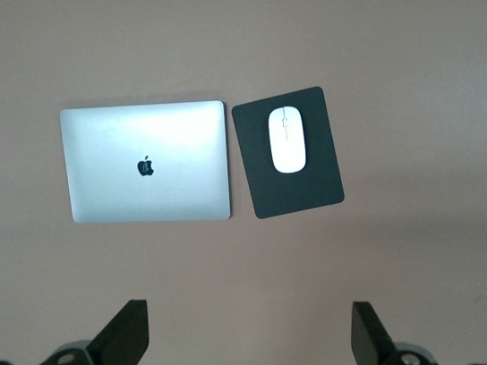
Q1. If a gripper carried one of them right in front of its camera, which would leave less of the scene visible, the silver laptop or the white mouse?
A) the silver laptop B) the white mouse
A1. A

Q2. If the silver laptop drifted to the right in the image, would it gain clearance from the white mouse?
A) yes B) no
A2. B

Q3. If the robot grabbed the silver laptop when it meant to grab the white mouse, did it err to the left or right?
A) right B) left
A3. B

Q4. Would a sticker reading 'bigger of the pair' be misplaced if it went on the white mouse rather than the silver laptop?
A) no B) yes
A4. B

